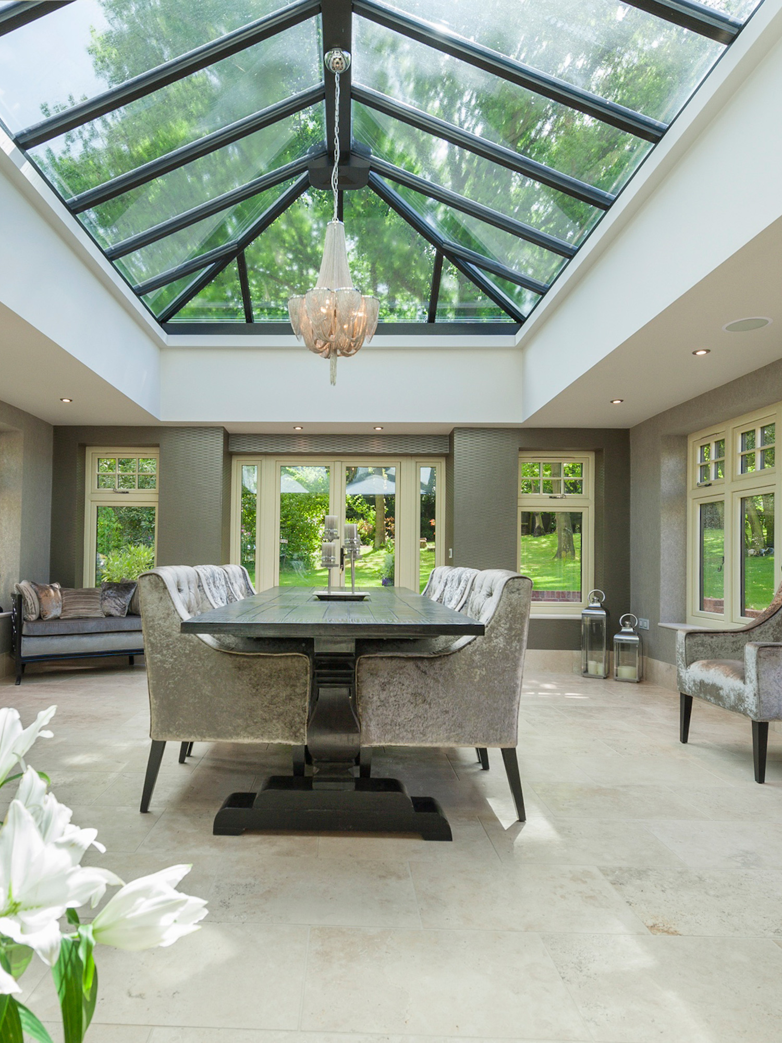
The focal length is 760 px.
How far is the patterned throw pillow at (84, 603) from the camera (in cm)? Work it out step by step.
Edge pixels: (60, 616), (103, 616)
Real size ≈ 35.4 cm
Size in pixels = 103 - 60 = 43 px
Distance from the camera = focal length * real size / size in pixels = 760 * 35.4 / 43 = 625.7 cm
